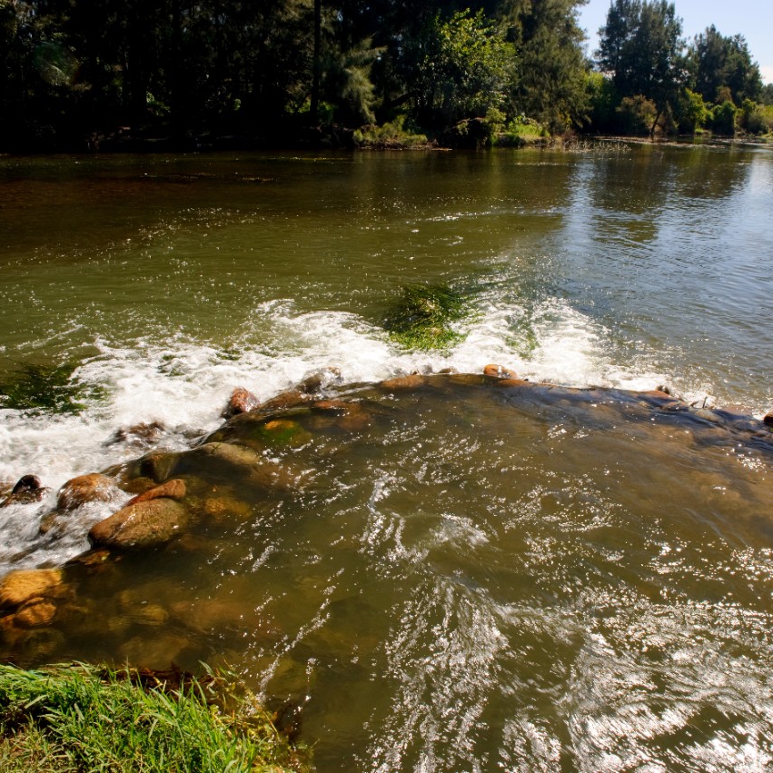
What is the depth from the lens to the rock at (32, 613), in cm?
446.1
